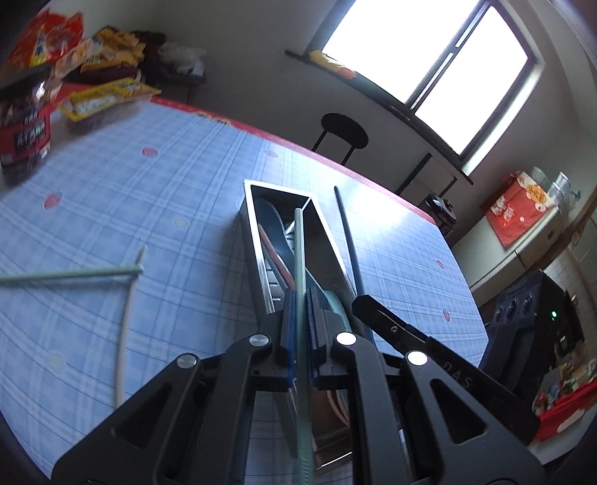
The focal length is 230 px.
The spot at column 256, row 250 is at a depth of 193 mm.
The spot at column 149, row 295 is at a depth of 158 mm.
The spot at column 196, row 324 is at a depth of 165 mm.
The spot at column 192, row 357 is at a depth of 66 mm.
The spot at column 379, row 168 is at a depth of 1321 mm.
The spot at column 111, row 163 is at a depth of 214 mm.
